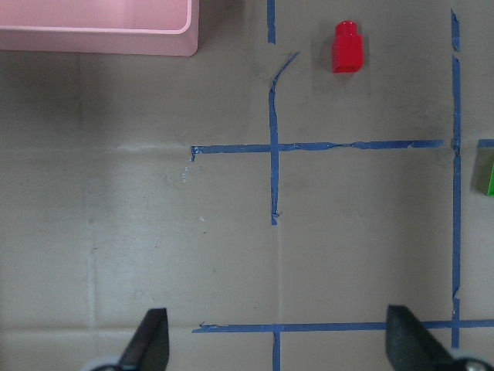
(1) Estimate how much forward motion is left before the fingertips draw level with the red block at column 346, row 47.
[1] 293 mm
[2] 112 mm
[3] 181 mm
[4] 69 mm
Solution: 1
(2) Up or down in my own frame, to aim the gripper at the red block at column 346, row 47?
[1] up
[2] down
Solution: 1
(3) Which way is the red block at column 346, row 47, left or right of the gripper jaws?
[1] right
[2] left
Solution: 1
